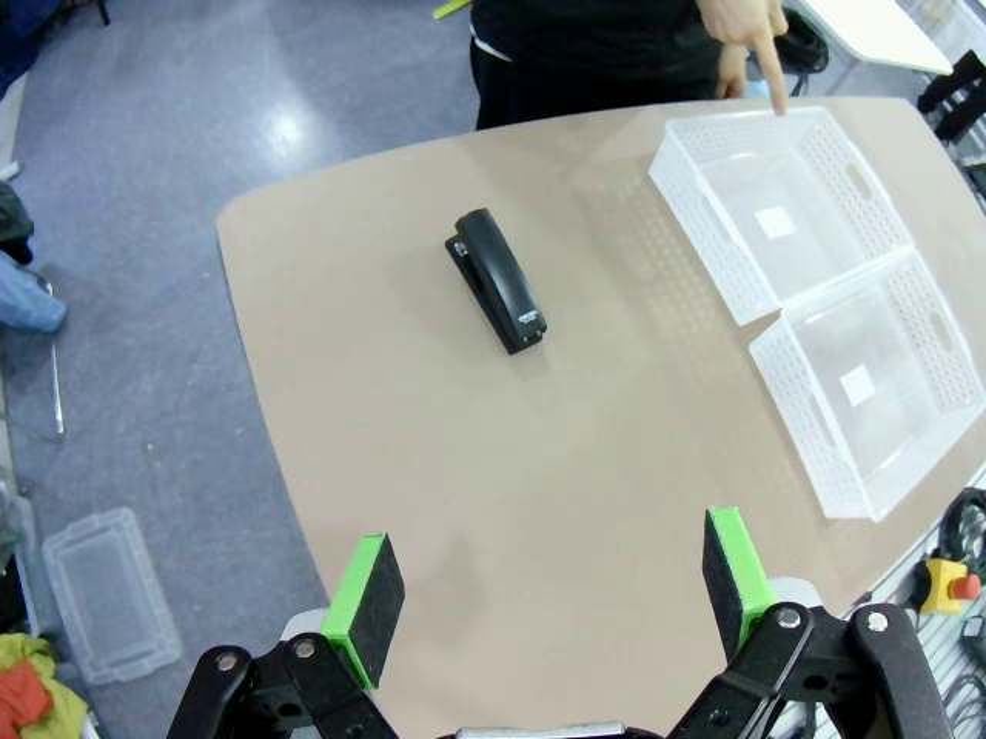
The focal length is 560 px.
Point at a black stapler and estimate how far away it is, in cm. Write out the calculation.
Location: (478, 247)
Edges: (460, 217), (533, 344)
Size in pixels = √((533 − 460)² + (344 − 217)²) = 146 px
True size ≈ 11.9 cm
Distance from the camera = focal length × true size ÷ size in pixels = 560 × 11.9 ÷ 146 = 45.6 cm
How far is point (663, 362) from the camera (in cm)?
49.4
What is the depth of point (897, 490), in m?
0.432
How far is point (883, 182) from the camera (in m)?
0.664
